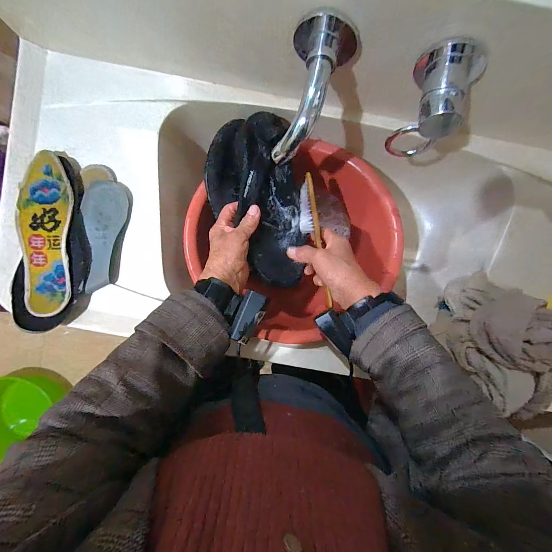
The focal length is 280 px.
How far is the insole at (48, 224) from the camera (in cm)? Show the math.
Opposite edges: (48, 150), (41, 318)
Actual span: about 25.0 cm
Span in pixels = sqrt((48 - 41)^2 + (318 - 150)^2) = 168 px
Distance from the camera = focal length * actual span / span in pixels = 280 * 25.0 / 168 = 41.7 cm
